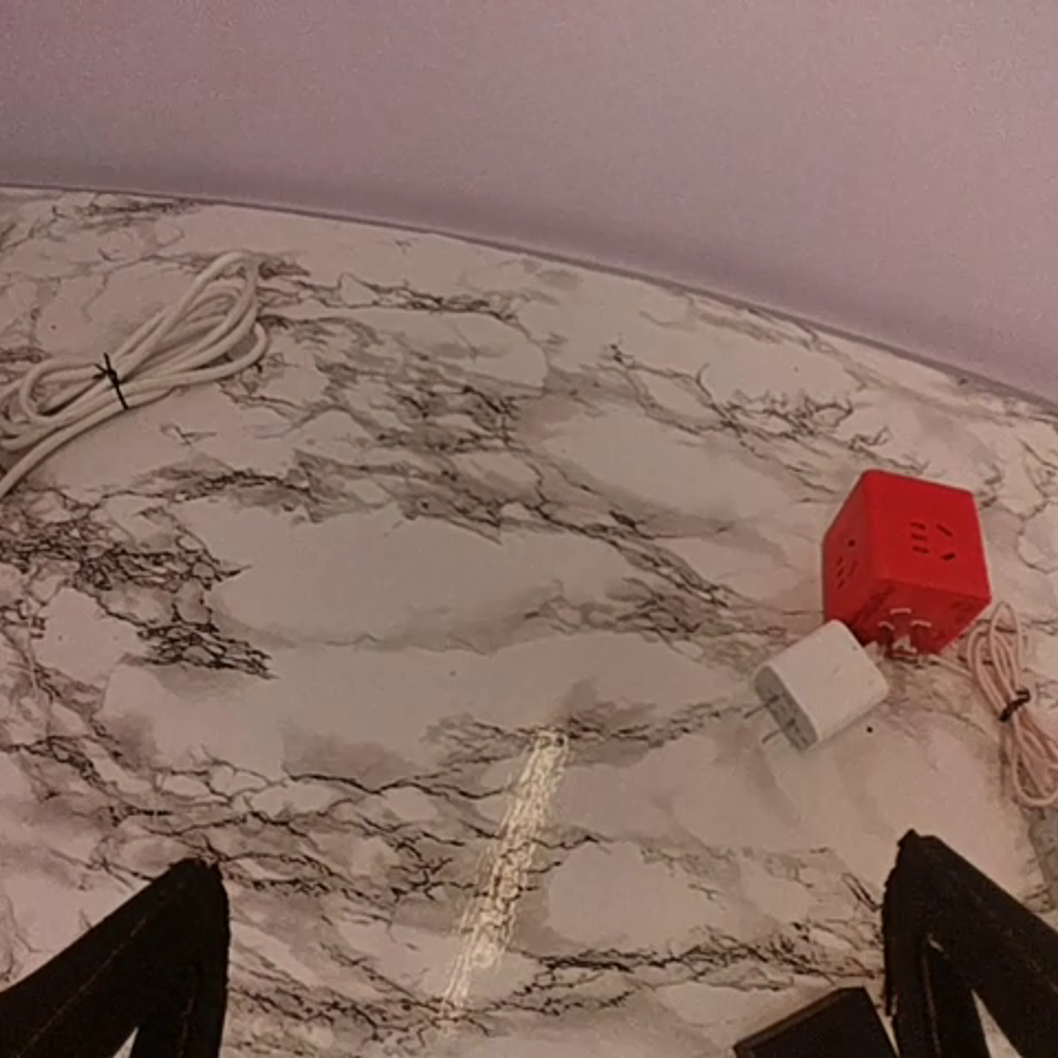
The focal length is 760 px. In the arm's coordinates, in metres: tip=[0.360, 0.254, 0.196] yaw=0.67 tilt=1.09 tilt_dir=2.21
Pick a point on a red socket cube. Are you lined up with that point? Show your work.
Red socket cube: at (907, 560)
Where the gripper would land, going straight down: (516, 970)
Offset right in the picture ≈ 0.158 m
Offset up in the picture ≈ 0.145 m
Picture right, in the arm's axes = (cos(yaw), sin(yaw)) = (cos(0.67), sin(0.67)) = (0.784, 0.621)
Picture up, in the arm's axes = (-sin(yaw), cos(yaw)) = (-0.621, 0.784)
Move = offset right × picture right + offset up × picture up = 0.158 × (0.784, 0.621) + 0.145 × (-0.621, 0.784) = (0.034, 0.212) m
New position = tip + move = (0.360, 0.254) + (0.034, 0.212) = (0.394, 0.466) m
Distance to move = √(0.034² + 0.212²) = 0.215 m
Lined up (within 0.02 m)? 0.215 ≥ 0.02, so no
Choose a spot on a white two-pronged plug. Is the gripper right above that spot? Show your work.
White two-pronged plug: at (821, 682)
Where the gripper would land, going straight down: (516, 970)
Offset right in the picture ≈ 0.123 m
Offset up in the picture ≈ 0.107 m
Picture right, in the arm's axes = (cos(yaw), sin(yaw)) = (cos(0.67), sin(0.67)) = (0.784, 0.621)
Picture up, in the arm's axes = (-sin(yaw), cos(yaw)) = (-0.621, 0.784)
Move = offset right × picture right + offset up × picture up = 0.123 × (0.784, 0.621) + 0.107 × (-0.621, 0.784) = (0.030, 0.160) m
New position = tip + move = (0.360, 0.254) + (0.030, 0.160) = (0.390, 0.414) m
Distance to move = √(0.030² + 0.160²) = 0.163 m
Lined up (within 0.02 m)? 0.163 ≥ 0.02, so no
